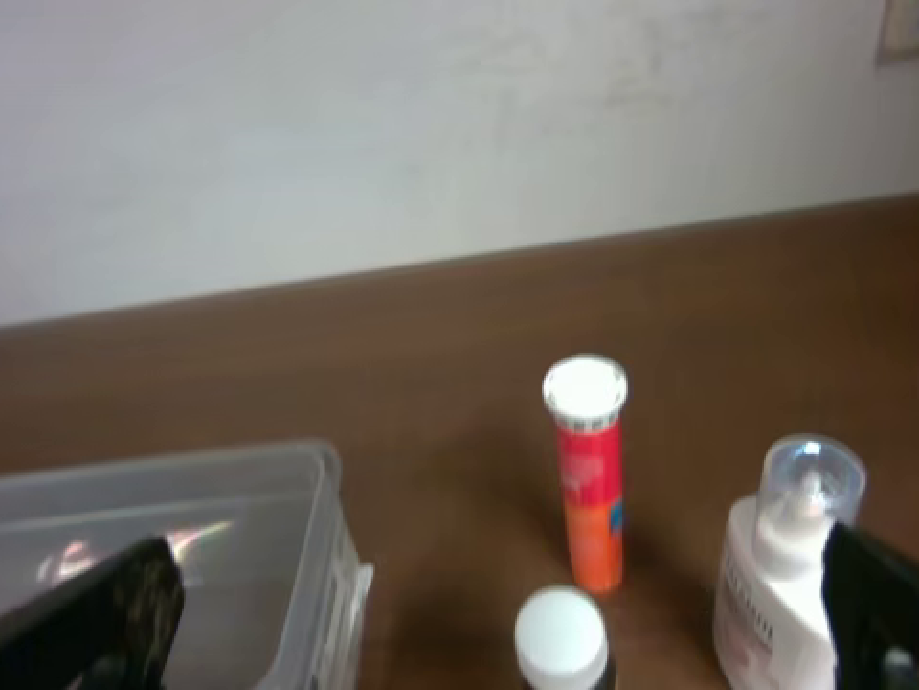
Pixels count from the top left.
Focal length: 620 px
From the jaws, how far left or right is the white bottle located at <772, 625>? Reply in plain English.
Maybe 10.6 cm right.

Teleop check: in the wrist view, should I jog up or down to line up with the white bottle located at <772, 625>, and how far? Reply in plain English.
Go 11.2 cm down.

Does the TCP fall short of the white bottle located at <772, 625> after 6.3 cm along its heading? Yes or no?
yes

